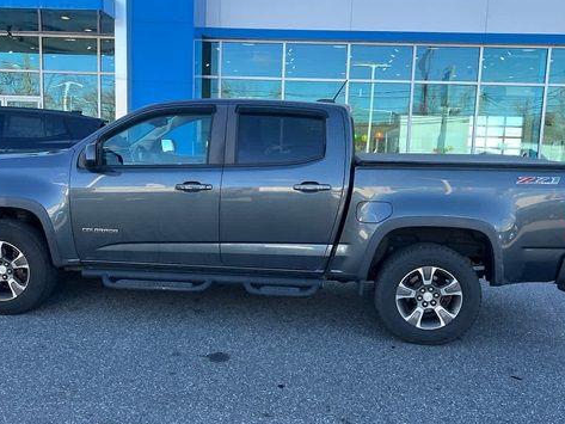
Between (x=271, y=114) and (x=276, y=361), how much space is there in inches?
79.4

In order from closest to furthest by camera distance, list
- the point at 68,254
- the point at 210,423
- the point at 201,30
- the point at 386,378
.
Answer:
the point at 210,423, the point at 386,378, the point at 68,254, the point at 201,30

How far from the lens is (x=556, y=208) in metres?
4.43

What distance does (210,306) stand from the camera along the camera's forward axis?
5.42m

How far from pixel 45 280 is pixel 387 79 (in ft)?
41.6

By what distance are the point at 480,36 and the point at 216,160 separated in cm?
1246

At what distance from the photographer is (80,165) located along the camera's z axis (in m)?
4.78

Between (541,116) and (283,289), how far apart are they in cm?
1361

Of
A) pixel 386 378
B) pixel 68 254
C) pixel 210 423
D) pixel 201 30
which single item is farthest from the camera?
pixel 201 30

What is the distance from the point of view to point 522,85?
1573 centimetres

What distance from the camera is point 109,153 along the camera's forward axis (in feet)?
16.0

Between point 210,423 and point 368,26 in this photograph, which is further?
point 368,26

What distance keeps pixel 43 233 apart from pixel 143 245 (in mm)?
957

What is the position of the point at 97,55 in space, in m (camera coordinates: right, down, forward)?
(-5.30, -4.47, 16.91)

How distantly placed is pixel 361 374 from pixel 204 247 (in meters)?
1.61

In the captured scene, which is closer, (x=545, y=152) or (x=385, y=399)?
(x=385, y=399)

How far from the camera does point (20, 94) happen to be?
17127 mm

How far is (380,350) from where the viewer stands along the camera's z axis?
176 inches

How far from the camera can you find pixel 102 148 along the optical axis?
4788 mm

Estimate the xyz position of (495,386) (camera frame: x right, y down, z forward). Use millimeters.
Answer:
(1425, 1170, 3911)

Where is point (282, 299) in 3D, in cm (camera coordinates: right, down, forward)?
(0, 86, 575)

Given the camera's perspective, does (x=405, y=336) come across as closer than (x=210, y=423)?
No

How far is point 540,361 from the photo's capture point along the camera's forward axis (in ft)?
14.5
